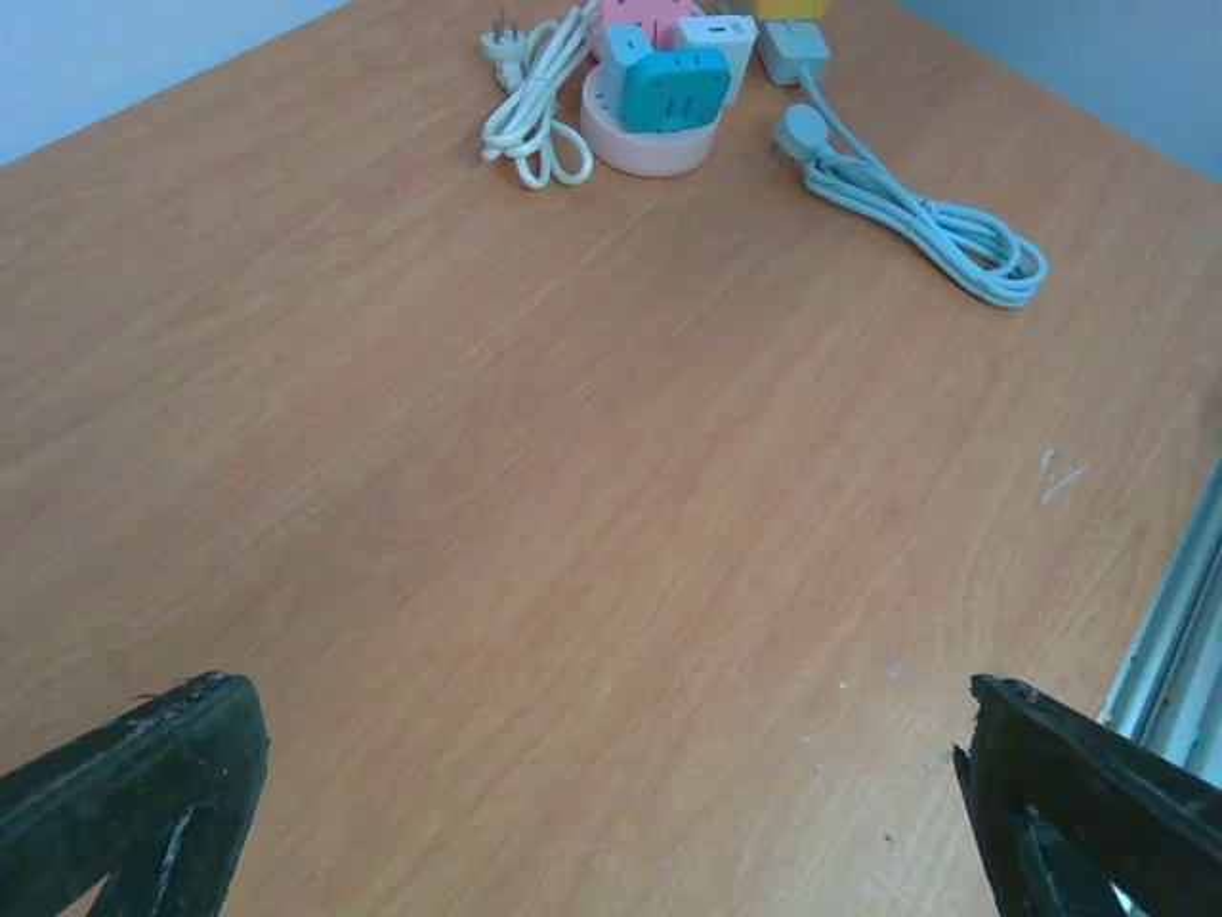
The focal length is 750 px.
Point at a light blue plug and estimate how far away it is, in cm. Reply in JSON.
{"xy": [676, 90], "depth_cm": 47.7}
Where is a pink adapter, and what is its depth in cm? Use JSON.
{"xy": [638, 153], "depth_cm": 51.5}
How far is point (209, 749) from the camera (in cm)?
8.1
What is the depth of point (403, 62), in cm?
56.2
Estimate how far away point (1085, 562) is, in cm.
42.6
